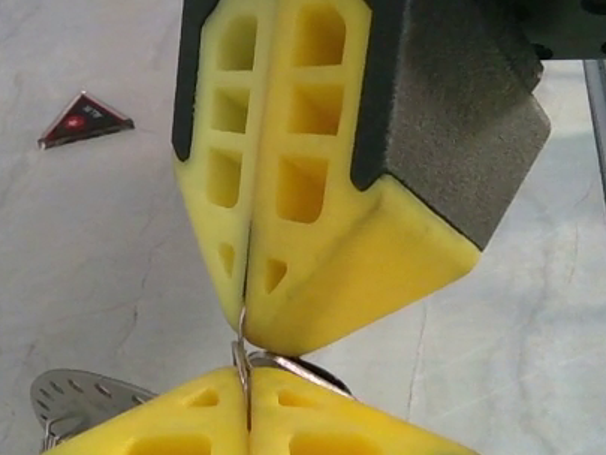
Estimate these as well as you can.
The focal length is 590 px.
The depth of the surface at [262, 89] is 3.8 in.
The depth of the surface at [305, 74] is 3.5 in.
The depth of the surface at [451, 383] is 11.0 in.
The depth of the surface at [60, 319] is 12.1 in.
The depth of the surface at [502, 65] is 3.9 in.
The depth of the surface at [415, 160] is 3.3 in.
